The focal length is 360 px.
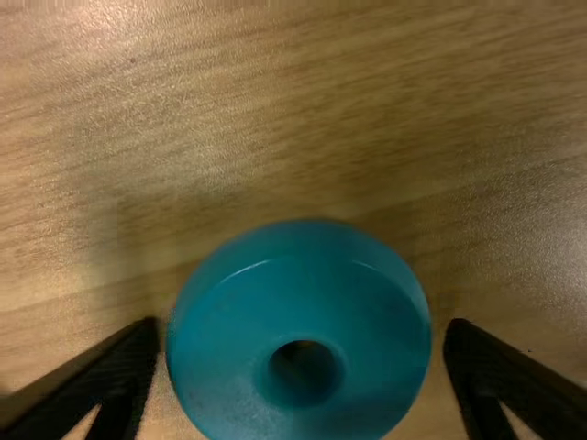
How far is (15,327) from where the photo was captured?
9.1cm

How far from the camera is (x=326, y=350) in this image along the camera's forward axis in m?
0.080

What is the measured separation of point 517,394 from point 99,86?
0.323ft

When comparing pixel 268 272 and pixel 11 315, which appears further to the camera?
pixel 11 315

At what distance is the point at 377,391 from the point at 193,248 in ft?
0.178

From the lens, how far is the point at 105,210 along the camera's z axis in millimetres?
83

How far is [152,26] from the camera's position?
71 mm

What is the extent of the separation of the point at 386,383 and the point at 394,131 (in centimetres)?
5.7

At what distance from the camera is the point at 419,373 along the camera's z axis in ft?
0.261

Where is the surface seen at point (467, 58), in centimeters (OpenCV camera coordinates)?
(3.7, -3.5, 7.7)

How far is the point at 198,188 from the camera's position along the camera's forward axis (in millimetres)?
83

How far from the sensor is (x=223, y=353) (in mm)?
75

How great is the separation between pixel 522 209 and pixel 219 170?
0.247 ft

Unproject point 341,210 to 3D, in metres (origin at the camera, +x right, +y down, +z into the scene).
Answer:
(0.011, -0.002, 0.087)

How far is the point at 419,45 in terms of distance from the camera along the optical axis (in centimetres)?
7.6

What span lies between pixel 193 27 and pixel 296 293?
2.27 inches

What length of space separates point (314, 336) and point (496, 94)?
2.64 inches

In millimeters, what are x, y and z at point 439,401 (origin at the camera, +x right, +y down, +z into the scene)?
(44, 56, 108)

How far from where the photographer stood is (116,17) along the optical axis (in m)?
0.071
